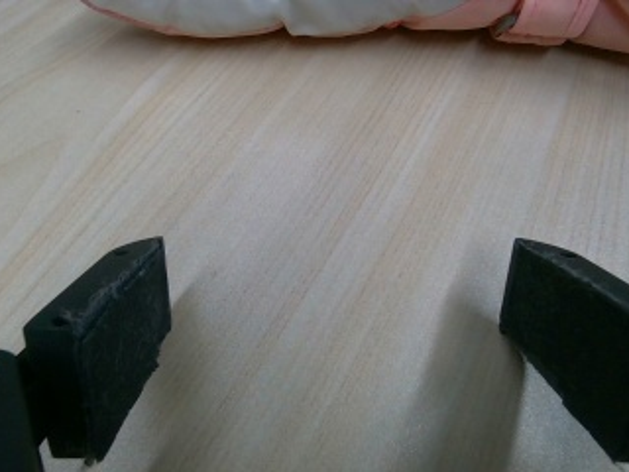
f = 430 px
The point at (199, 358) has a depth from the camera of 9.7 cm.
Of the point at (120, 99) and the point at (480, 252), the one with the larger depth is the point at (120, 99).
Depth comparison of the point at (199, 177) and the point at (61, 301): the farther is the point at (199, 177).
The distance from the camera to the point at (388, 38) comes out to 15.2 cm.
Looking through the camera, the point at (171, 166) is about 12.2 cm away.
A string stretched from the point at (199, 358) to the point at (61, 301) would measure 4.1 cm.
